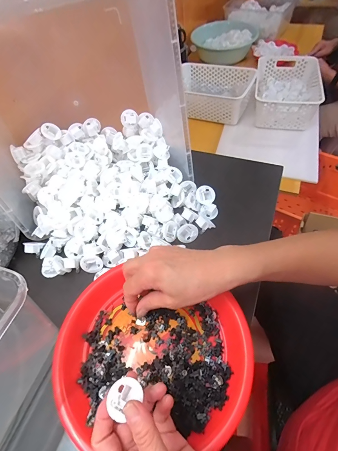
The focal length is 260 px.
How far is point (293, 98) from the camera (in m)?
0.902
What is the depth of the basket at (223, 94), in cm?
100.4
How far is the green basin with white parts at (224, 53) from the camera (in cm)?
125.8
